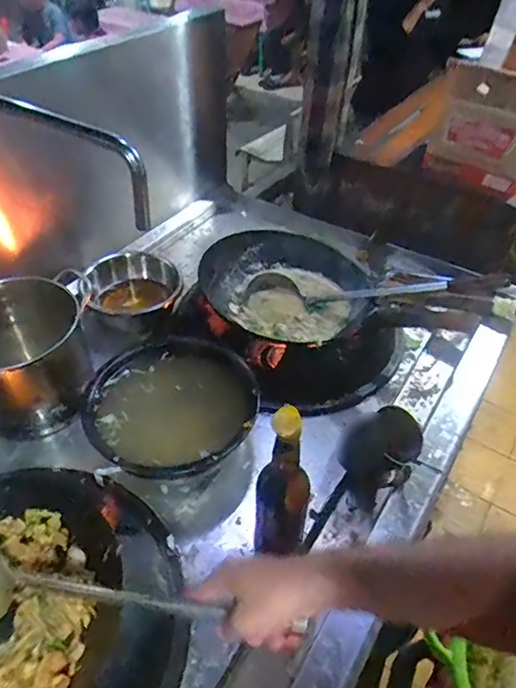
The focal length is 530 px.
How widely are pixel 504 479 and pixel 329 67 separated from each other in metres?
1.287

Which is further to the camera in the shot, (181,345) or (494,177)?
(494,177)

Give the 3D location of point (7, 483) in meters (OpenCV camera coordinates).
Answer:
(-0.348, 0.193, 0.729)

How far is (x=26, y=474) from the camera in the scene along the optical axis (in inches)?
28.41

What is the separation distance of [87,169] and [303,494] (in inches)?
33.35

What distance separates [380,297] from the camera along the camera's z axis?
1005mm

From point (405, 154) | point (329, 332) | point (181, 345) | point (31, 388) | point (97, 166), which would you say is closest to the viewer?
point (31, 388)

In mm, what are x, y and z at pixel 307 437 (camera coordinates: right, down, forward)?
(86, 164, 916)

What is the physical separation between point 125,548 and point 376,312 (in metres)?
0.610

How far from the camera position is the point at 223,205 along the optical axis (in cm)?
144.9

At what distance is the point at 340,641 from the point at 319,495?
22.7cm

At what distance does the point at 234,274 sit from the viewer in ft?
3.611

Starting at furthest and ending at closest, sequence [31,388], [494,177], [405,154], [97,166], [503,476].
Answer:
[503,476] → [405,154] → [494,177] → [97,166] → [31,388]

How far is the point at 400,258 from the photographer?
1.241 m

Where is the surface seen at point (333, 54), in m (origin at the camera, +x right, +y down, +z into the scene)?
(0.174, -0.664, 1.209)

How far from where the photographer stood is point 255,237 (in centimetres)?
113.9

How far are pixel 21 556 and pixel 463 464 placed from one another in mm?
1354

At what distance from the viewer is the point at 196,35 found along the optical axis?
4.096 ft

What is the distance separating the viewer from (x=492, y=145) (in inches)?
50.52

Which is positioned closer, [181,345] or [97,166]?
[181,345]

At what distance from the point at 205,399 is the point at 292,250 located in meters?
0.439

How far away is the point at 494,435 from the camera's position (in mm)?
1702
